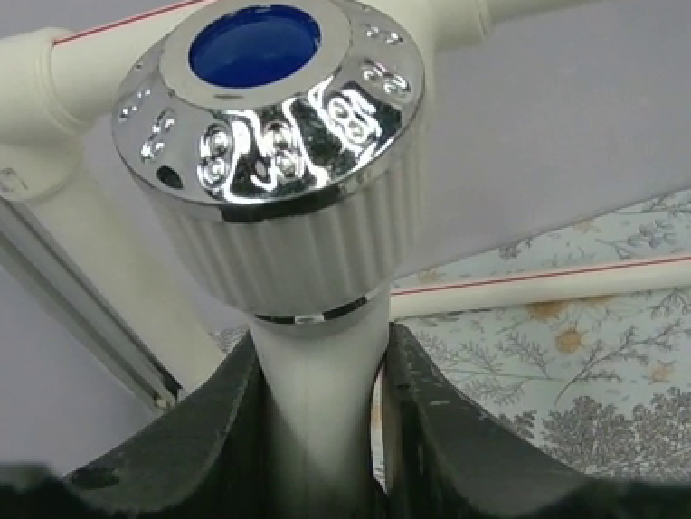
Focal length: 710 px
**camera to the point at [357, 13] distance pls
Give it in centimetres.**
9 centimetres

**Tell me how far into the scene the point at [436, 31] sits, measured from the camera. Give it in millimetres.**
176 millimetres

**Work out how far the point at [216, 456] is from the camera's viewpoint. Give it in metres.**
0.08 metres

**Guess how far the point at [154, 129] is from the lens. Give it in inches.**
3 inches

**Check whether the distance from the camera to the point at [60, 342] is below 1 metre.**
yes

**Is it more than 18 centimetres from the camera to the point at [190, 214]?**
no

